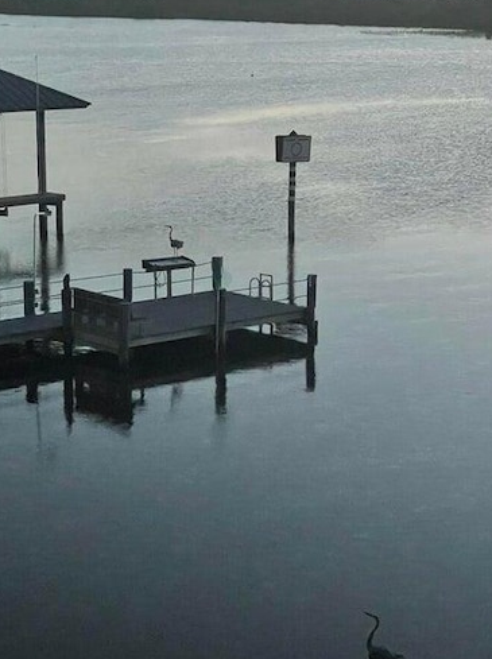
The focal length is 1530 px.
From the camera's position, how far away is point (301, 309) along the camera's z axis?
33.2 metres

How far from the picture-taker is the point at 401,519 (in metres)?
23.3

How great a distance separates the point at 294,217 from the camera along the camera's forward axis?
153 feet

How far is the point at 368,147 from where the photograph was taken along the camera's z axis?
224 ft

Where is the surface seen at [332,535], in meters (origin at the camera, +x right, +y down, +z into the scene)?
(1.28, 3.06, 22.62)

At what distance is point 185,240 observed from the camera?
1785 inches

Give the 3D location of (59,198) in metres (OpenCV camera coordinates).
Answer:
(-5.46, -3.83, 45.25)

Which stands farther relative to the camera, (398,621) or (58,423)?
(58,423)

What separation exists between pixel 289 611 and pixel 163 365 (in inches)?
490

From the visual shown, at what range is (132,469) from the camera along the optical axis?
2566cm

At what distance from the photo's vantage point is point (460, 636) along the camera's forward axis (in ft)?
63.3

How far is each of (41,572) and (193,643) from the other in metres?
3.15

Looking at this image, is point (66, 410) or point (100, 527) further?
point (66, 410)

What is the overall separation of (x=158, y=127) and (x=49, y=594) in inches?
2260

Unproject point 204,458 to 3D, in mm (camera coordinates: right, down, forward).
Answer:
(-714, 2210, 26124)

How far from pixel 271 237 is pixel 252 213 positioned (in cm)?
474

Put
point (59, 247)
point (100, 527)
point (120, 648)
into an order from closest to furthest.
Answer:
point (120, 648), point (100, 527), point (59, 247)

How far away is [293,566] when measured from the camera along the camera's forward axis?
2149cm

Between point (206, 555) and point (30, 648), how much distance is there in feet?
12.3

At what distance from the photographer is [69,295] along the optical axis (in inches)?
1237

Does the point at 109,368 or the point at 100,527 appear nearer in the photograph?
the point at 100,527

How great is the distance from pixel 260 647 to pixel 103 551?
3868mm

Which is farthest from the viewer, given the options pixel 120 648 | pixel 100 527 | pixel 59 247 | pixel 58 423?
pixel 59 247
